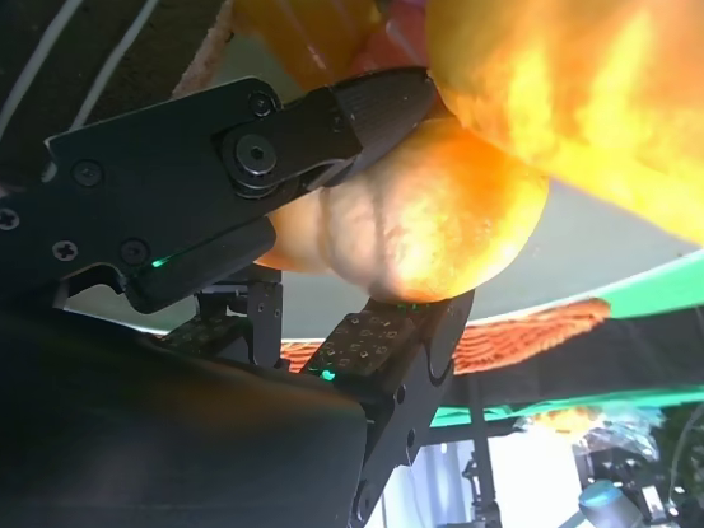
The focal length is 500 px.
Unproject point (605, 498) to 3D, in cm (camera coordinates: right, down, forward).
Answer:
(69.6, 64.4, 130.2)

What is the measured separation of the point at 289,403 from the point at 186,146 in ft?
0.13

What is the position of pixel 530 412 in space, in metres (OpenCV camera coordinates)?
(0.327, 0.273, 0.883)

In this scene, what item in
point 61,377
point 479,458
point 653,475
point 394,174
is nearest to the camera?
point 61,377

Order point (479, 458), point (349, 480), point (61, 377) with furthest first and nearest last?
point (479, 458)
point (349, 480)
point (61, 377)

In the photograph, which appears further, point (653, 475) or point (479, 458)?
point (653, 475)

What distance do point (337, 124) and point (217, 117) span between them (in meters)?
0.02

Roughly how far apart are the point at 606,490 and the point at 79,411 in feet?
5.19

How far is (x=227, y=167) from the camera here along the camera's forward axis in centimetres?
7.7

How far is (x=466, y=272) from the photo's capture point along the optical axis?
11.1 cm

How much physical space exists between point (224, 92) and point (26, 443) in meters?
0.06

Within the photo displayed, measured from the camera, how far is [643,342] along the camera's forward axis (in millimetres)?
839

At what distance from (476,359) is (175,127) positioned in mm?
356

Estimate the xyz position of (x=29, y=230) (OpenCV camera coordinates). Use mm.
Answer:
(-41, -4, 65)

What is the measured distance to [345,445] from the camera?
75mm

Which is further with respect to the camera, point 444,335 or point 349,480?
point 444,335

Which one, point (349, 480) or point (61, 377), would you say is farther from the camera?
point (349, 480)

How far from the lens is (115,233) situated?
7.0cm

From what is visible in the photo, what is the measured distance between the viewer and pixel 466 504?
140.2cm

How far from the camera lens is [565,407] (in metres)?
0.86

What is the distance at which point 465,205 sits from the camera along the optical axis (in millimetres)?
104

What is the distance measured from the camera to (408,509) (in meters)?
1.69

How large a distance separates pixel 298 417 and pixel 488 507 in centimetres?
83.1
